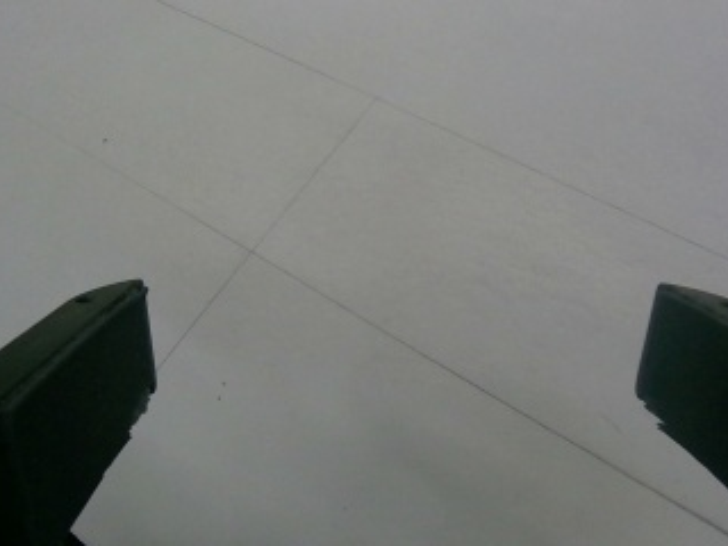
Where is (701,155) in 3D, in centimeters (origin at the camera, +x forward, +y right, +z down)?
(21.0, 14.1, -4.9)

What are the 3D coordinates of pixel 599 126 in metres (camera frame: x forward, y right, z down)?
(0.217, 0.102, -0.064)

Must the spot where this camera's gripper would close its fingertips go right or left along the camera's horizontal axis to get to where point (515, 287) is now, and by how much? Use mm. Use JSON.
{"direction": "right", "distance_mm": 51}

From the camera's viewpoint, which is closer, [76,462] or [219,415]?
[76,462]

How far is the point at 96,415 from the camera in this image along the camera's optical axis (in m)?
0.071

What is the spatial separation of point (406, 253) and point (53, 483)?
0.482ft

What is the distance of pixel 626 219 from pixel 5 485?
8.21 inches

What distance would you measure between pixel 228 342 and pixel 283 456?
0.045 meters

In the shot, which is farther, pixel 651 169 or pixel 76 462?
pixel 651 169

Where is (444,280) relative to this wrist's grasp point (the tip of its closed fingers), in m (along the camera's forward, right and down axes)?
(0.075, 0.025, -0.003)

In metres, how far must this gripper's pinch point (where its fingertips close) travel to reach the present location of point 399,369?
0.068

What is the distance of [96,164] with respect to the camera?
21.1cm

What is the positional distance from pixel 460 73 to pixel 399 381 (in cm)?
14.7

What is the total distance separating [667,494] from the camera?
0.157 m

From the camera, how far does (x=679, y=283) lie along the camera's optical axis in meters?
0.186

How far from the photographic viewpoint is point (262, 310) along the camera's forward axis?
18.3 centimetres

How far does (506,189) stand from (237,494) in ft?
0.498

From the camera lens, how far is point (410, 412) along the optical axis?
16.8cm

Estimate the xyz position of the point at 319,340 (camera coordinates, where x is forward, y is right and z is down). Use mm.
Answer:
(178, -16, 24)

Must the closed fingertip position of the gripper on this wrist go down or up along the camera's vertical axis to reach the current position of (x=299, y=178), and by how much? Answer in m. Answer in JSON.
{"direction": "up", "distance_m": 0.046}

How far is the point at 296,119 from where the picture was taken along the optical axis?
221 mm

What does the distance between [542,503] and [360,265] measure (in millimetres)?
101

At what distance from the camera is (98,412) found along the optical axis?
7.1cm

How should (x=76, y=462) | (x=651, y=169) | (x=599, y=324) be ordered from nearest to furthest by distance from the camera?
(x=76, y=462) → (x=599, y=324) → (x=651, y=169)

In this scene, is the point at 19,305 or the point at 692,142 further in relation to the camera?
the point at 692,142

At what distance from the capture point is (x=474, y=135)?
21.6 cm

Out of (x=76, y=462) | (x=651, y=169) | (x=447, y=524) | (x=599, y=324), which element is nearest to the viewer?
(x=76, y=462)
